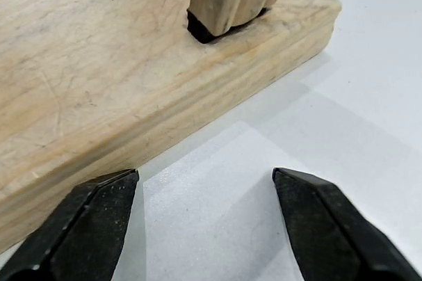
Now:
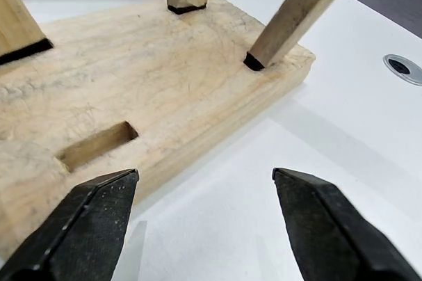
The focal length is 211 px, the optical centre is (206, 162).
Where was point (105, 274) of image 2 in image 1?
on the gripper
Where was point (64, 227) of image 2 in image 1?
on the gripper
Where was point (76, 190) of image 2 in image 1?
on the gripper
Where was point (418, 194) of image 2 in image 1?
out of view
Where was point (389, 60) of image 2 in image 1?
out of view
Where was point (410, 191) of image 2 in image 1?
out of view
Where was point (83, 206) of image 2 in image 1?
on the gripper
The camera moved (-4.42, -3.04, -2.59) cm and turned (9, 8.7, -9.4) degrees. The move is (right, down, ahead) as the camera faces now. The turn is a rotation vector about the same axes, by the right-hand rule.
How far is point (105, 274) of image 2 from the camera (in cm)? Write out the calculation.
Same point in image 1: it moves with the camera, so can't triangulate
Depth by eye ≈ 7.8 cm
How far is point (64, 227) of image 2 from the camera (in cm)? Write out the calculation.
Same point in image 1: it moves with the camera, so can't triangulate
Depth by eye ≈ 5.5 cm
